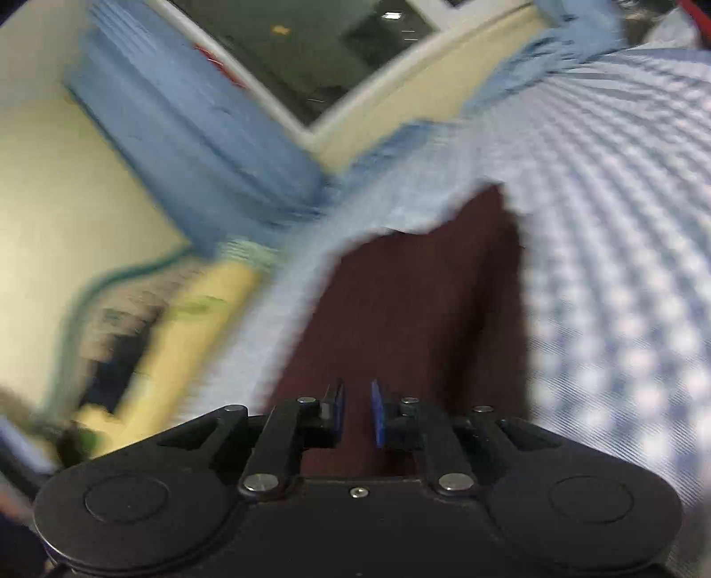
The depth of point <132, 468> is 5.0 centimeters.
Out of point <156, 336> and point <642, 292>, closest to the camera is point <642, 292>.
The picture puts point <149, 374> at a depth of 72.6 centimeters.
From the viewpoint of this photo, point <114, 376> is 68.5 centimeters away.
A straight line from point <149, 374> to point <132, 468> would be 85.7 centimeters long.
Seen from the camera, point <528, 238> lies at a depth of 26.8 centimeters.
